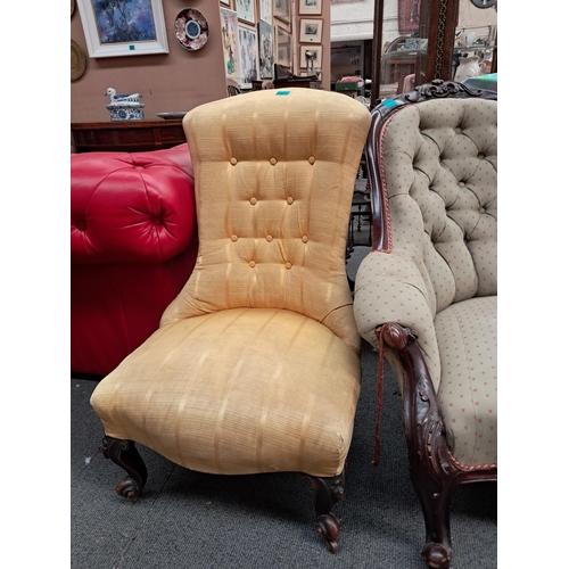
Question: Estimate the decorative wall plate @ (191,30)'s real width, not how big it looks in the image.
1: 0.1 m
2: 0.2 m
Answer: 2: 0.2 m

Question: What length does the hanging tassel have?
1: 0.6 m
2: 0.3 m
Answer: 2: 0.3 m

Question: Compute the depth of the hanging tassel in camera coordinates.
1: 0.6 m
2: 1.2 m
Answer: 2: 1.2 m

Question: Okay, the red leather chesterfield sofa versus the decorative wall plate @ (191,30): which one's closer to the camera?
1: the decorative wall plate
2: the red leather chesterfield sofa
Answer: 2: the red leather chesterfield sofa

